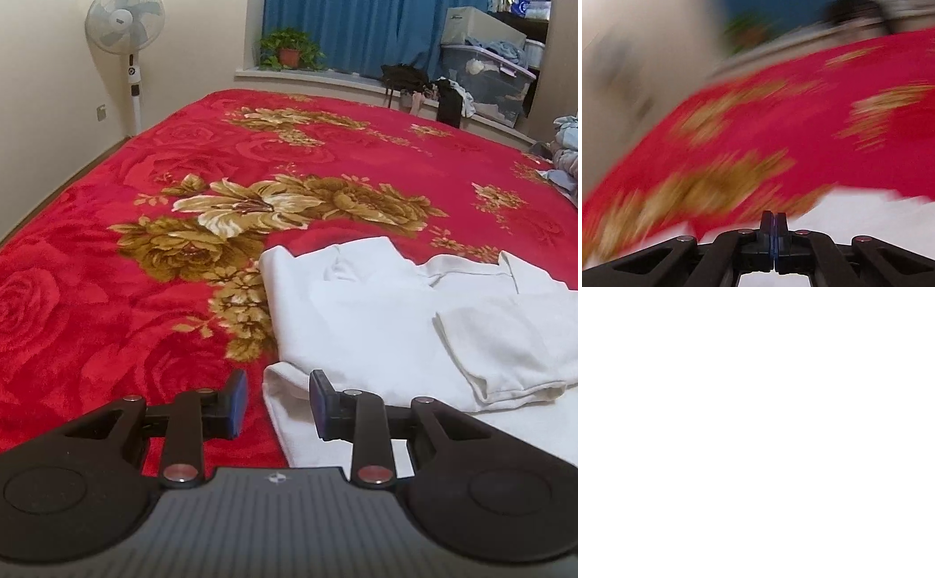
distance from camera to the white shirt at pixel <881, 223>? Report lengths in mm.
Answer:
272
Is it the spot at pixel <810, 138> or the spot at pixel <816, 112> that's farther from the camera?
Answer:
spot at pixel <816, 112>
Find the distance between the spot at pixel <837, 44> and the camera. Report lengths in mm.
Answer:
1718
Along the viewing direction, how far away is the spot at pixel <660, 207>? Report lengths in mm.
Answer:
527
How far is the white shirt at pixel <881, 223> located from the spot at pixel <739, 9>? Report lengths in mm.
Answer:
2431
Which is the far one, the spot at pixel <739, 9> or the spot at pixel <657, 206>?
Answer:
spot at pixel <739, 9>
